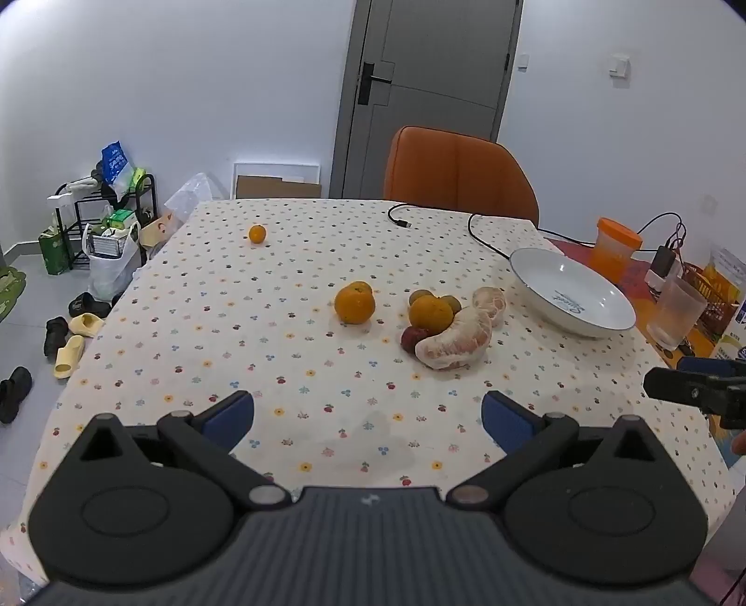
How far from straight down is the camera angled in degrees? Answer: 56
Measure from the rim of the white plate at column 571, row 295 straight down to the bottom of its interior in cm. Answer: 3.3
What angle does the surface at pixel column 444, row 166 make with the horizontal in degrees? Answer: 68
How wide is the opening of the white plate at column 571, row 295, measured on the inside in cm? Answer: 19.1
